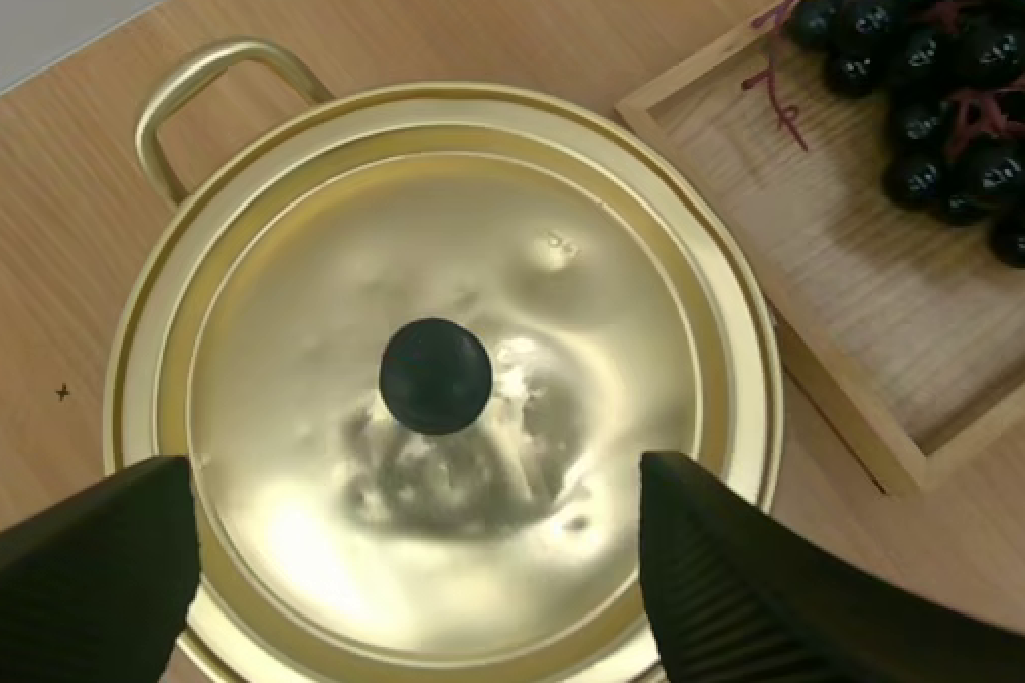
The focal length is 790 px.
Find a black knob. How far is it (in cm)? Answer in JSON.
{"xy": [435, 375], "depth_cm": 17.1}
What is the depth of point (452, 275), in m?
0.206
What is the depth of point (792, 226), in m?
0.276
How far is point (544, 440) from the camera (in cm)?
19.4
